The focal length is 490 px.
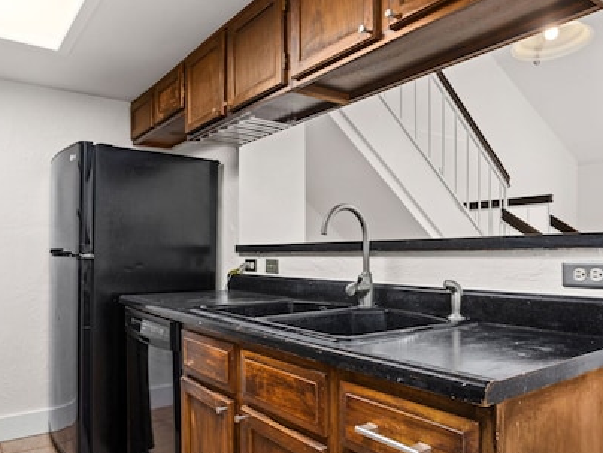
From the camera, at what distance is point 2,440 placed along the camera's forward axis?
2.85 metres

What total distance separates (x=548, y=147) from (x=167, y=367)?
6035 millimetres

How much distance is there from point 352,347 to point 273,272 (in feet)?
4.75

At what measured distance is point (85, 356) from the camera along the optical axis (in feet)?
7.88

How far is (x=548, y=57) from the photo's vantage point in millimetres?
4369

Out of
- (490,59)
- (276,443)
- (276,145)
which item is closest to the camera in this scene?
(276,443)

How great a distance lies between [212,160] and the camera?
2.95 meters

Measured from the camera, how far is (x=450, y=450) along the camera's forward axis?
2.92 ft

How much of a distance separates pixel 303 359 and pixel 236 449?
1.56 feet

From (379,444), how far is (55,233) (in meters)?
2.44

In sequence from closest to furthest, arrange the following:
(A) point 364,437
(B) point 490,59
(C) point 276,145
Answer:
(A) point 364,437
(C) point 276,145
(B) point 490,59

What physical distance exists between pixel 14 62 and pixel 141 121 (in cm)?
78

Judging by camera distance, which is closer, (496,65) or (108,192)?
(108,192)

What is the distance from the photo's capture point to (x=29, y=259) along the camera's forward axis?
3025 mm

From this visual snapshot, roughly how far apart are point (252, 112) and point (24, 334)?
2059 mm

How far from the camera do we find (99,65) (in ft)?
8.92

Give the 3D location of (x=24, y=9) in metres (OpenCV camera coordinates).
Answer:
(-1.40, -1.09, 2.49)

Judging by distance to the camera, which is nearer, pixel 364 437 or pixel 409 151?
pixel 364 437

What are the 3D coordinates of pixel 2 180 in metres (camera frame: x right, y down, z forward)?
(-1.84, -0.28, 2.97)

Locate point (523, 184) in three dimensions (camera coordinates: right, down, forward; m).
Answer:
(2.57, -0.48, 5.76)

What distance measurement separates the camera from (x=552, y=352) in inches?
43.4

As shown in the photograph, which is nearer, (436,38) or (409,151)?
(436,38)

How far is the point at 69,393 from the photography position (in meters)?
2.50
